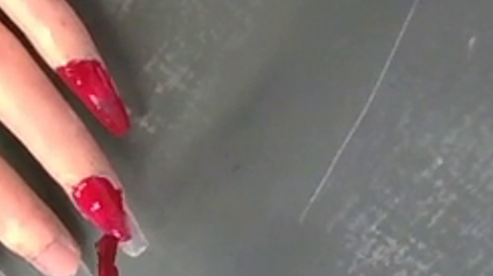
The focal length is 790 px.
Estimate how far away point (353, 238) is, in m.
0.192
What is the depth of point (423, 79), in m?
0.178
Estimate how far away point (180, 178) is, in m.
0.195
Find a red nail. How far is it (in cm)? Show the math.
Pixel: (87, 77)
Edge pixels: (73, 60), (129, 126)
Apparent size = sqrt((129 - 73)^2 + (126 - 60)^2) = 87 px
Actual size ≈ 2.0 cm
Depth = focal length * actual size / apparent size = 790 * 2.0 / 87 = 18.2 cm
